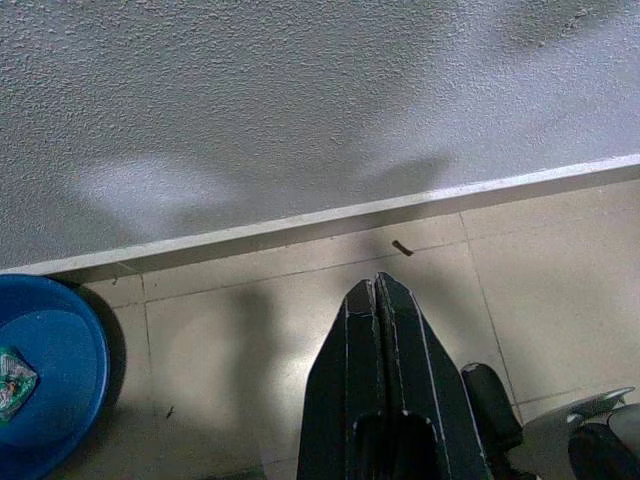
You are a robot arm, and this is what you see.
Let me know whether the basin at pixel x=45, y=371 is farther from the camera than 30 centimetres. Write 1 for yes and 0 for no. 1
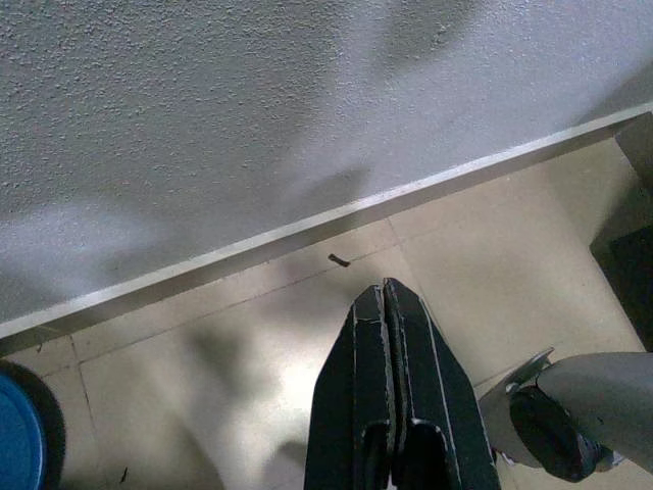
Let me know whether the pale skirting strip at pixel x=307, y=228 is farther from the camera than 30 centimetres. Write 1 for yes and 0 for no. 1
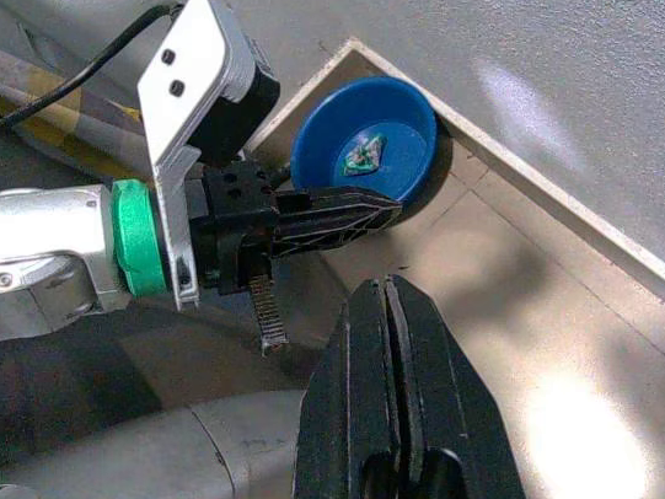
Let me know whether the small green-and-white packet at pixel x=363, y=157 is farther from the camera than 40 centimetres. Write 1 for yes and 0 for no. 1
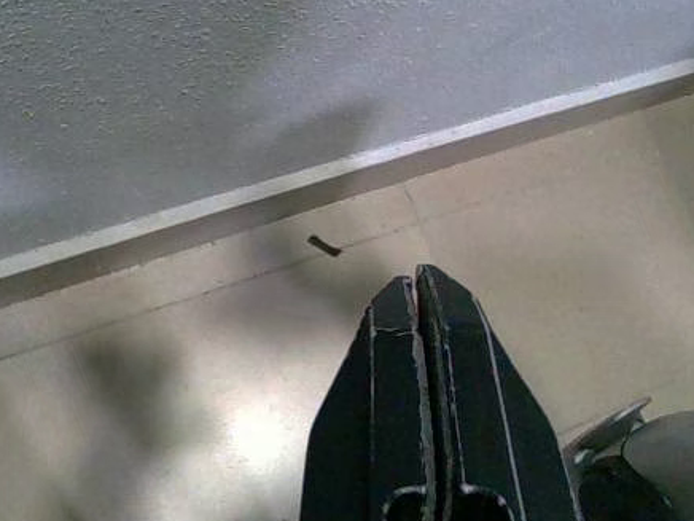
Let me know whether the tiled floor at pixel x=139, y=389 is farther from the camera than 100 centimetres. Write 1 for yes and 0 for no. 0
